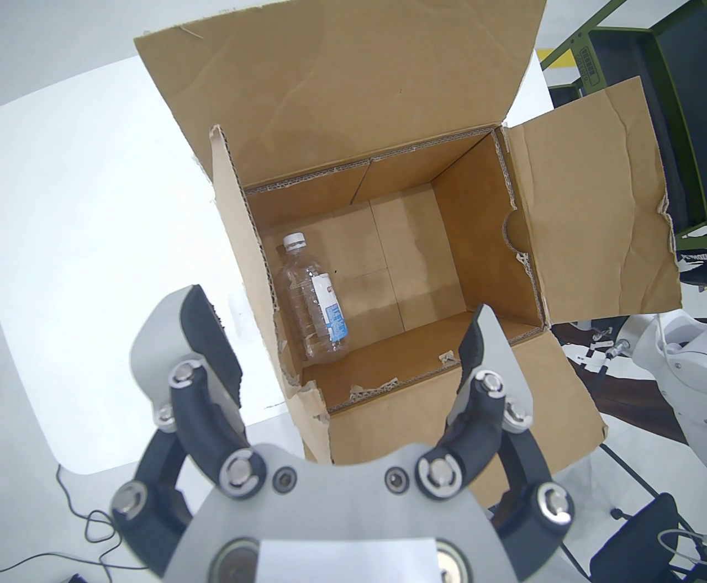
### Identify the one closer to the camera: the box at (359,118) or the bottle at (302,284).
The box, it seems.

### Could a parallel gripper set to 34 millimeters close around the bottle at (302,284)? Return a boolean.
false

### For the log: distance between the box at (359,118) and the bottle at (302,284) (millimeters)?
It comes to 201 millimeters.

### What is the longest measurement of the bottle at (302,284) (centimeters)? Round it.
Best guess, 18 centimeters.

